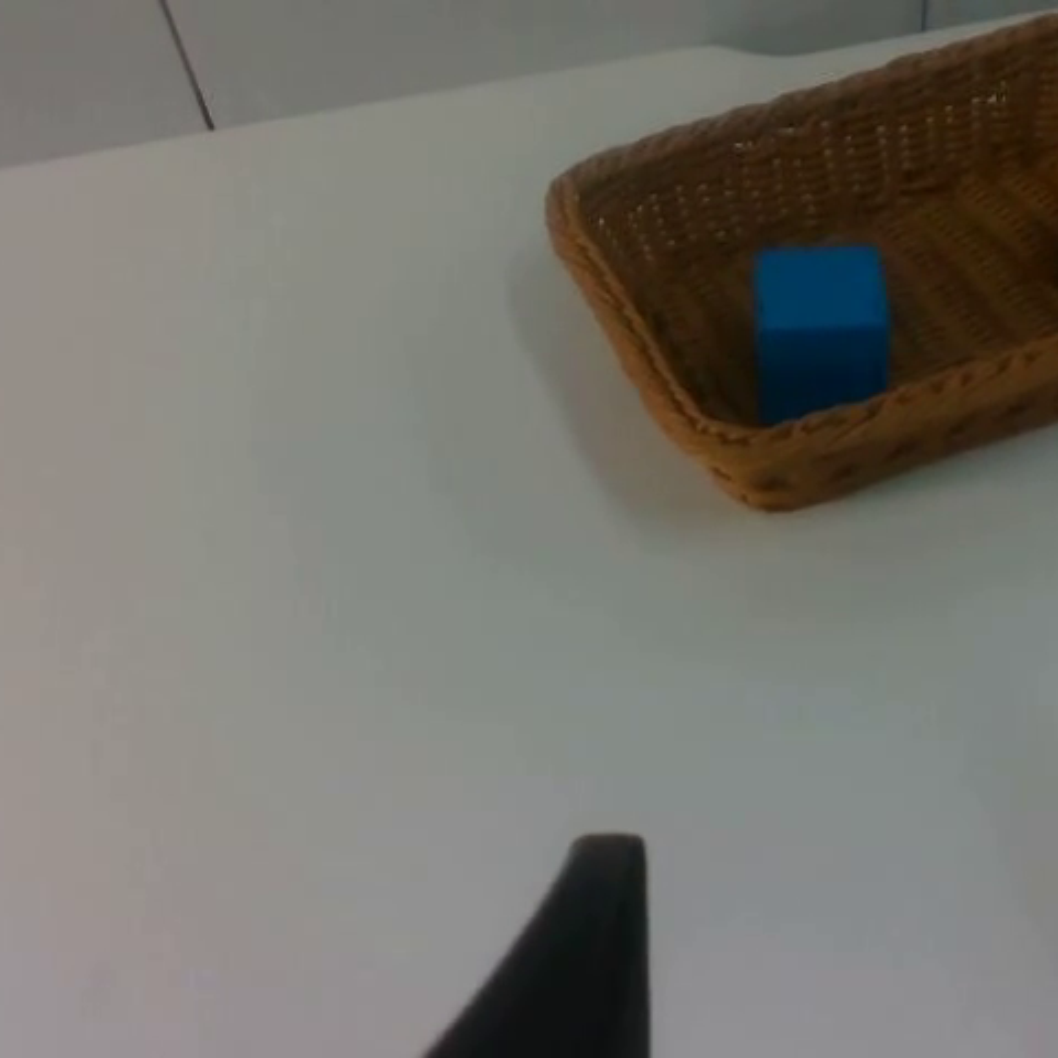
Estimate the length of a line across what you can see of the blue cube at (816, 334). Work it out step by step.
True span ≈ 4.9 cm
Opposite edges: (757, 337), (890, 331)
Apparent span = √((890 - 757)² + (337 - 331)²) = 133 px
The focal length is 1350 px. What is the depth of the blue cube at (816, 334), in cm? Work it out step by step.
Distance from the camera = focal length × true span / apparent span = 1350 × 4.9 / 133 = 49.7 cm
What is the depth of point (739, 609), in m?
0.495
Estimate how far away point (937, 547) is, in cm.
50.9
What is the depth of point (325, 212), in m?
0.666
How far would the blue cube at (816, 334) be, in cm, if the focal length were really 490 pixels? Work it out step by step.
Distance from the camera = focal length × true span / apparent span = 490 × 4.9 / 133 = 18.1 cm
